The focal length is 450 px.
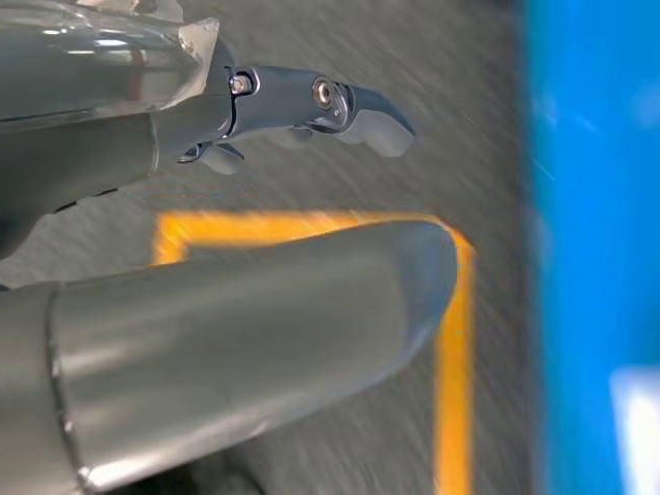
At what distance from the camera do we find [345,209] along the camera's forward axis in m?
0.673

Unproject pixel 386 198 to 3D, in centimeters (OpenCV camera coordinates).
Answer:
(8.3, -7.3, 67.3)

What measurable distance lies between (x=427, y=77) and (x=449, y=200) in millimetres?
188

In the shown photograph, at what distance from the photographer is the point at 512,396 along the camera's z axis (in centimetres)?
66.3

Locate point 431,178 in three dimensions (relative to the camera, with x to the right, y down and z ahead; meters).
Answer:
(0.150, -0.102, 0.673)

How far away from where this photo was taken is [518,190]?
0.674 m

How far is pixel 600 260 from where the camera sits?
66.4 cm

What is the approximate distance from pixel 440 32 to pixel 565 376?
1.772ft

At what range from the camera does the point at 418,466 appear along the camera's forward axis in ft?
2.151

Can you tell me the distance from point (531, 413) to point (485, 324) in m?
0.144

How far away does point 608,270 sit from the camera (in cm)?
66.3

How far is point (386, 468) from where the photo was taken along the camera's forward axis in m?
0.656

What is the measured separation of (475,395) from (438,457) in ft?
0.347

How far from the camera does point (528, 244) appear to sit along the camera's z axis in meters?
0.670

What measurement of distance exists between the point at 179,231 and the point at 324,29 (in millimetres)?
380

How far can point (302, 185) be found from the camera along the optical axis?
674mm

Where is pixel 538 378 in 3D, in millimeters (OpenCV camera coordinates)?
(303, 192, 662)

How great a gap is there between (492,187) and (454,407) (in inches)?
12.98
